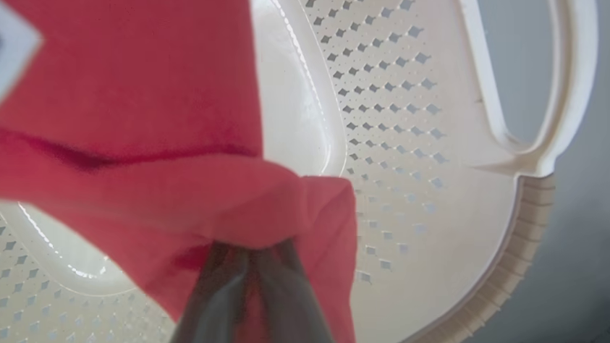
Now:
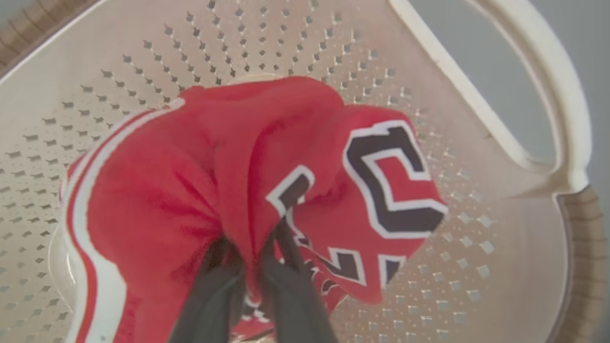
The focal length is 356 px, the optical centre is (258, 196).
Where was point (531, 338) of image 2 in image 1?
[448, 295]
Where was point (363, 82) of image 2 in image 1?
[368, 7]
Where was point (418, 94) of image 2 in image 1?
[425, 37]
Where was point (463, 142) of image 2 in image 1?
[450, 100]
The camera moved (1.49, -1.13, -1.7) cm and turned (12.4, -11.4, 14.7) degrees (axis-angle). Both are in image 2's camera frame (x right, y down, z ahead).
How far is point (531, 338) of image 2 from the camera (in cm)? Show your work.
Same point in image 1: (448, 295)
Lens distortion: too large to triangulate
Depth by eye ≈ 15.6 cm
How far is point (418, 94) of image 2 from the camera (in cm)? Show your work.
Same point in image 1: (425, 37)
Lens distortion: small
Without the rotation = (425, 37) rotated by (-12.4, 11.4, -14.7) degrees = (462, 65)
Disparity in x = 462 - 418 = 44 px
Pixels from centre = 462 - 258 = 204 px
Depth = (focal length × move right - pixels from centre × move ahead) / disparity = (356 × 1.49 - 204 × (-1.7)) / 44 = (530.44 - (-346.8)) / 44 = 877.24 / 44 = 19.9 cm
